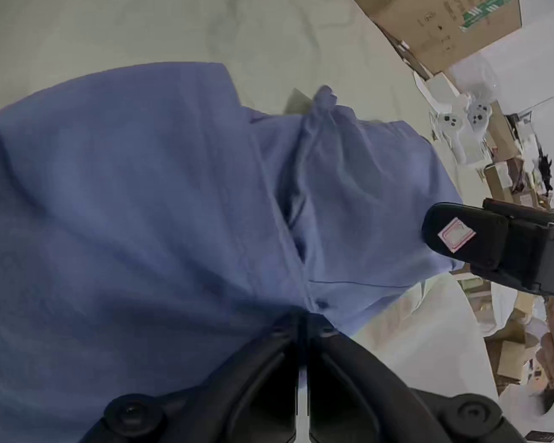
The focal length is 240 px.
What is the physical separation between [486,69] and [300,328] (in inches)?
54.32

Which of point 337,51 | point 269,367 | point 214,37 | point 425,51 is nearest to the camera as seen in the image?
point 269,367

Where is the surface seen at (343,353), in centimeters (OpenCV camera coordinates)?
(2.1, 4.4, 7.1)

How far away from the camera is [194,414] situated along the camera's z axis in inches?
1.83

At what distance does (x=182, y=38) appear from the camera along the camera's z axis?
0.130 meters

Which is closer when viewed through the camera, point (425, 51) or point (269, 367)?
point (269, 367)

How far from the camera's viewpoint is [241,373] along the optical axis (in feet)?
0.216

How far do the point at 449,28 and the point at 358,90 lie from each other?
2.259 feet

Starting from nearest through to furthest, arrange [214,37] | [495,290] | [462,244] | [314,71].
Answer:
[462,244] → [214,37] → [314,71] → [495,290]

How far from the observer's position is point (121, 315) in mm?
89

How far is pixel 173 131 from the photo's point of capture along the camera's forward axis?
108mm

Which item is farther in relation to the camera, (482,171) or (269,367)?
(482,171)

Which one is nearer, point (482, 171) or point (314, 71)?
point (314, 71)

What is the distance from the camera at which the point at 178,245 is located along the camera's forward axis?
0.342ft

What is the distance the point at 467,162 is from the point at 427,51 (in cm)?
47.1

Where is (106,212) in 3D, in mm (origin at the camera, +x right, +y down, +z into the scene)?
(-74, -3, 89)

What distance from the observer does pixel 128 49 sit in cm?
10.7

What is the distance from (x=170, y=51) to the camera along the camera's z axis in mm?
123

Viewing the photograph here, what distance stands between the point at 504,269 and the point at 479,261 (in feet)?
0.057

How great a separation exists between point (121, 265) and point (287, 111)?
0.145 m

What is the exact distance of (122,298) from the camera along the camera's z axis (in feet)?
0.296

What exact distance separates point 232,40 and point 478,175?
80.1 cm

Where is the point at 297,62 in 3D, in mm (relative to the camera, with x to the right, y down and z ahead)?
(16, -147, 191)
